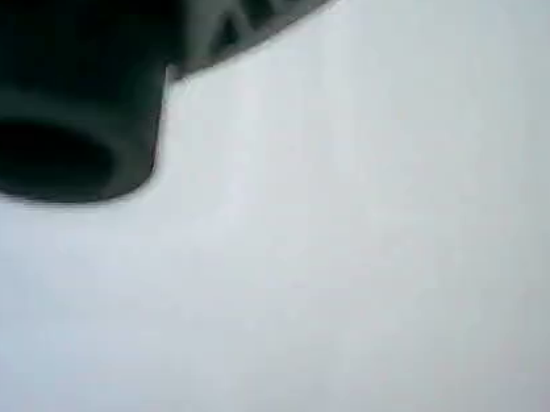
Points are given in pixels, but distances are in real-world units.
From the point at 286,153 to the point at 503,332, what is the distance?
0.367 feet

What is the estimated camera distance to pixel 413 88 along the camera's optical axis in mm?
230

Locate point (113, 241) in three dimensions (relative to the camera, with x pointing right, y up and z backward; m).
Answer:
(-0.063, -0.014, -0.242)

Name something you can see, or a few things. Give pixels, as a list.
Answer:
- black sleeve (46,115)

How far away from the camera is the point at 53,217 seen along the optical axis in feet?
0.80

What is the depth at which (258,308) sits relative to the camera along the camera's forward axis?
0.774ft

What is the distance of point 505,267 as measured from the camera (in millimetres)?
226

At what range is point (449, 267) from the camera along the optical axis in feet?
0.75

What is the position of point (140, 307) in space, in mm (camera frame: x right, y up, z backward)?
(-53, -40, -241)

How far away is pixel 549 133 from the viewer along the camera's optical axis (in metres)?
0.22

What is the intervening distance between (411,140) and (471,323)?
7.7 centimetres

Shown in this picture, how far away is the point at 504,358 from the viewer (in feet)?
0.74

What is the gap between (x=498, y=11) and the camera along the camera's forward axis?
22.6 centimetres

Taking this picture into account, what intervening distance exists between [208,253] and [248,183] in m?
0.03

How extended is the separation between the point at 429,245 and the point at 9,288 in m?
0.17
